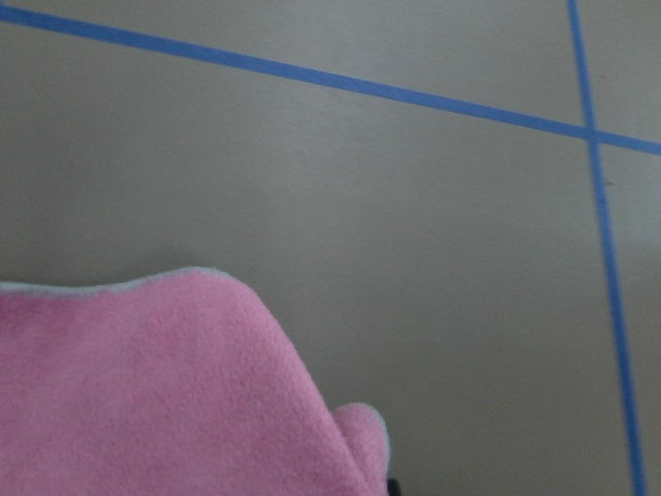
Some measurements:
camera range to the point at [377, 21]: 32 centimeters
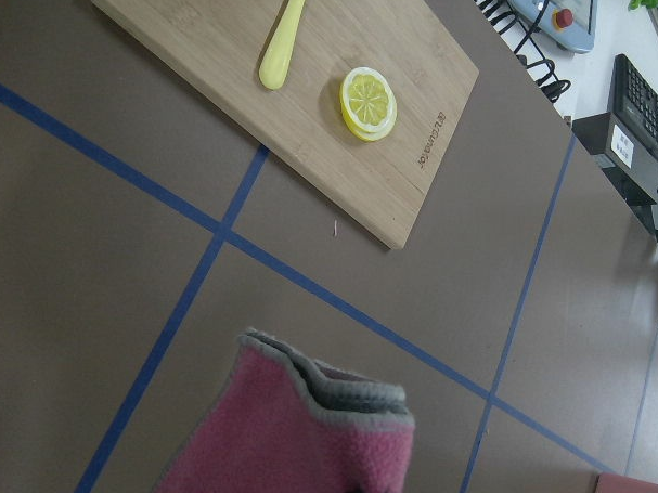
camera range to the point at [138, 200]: 36 centimeters
